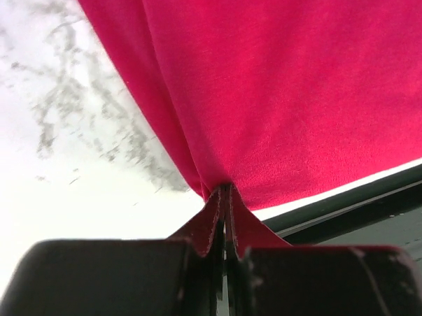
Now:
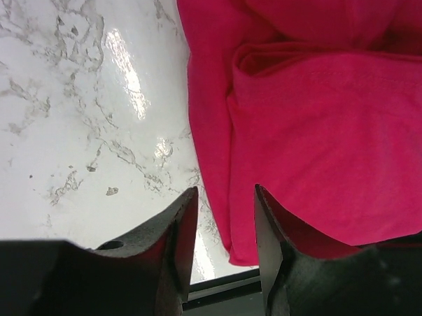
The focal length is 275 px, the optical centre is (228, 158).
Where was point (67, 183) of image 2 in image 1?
out of view
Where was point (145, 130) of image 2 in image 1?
out of view
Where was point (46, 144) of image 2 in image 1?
out of view
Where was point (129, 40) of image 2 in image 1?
out of view
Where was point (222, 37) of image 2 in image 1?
out of view
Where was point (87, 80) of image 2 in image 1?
out of view
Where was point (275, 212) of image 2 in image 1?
on the gripper
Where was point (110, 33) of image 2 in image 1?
out of view
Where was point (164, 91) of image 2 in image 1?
out of view
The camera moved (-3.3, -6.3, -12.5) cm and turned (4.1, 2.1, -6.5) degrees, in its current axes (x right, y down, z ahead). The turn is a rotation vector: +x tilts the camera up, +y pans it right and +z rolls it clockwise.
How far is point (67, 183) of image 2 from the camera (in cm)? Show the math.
Same point in image 1: out of view, so can't triangulate
Depth ≈ 21.4 cm
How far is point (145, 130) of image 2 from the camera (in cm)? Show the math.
Same point in image 1: out of view, so can't triangulate
Depth ≈ 20.1 cm
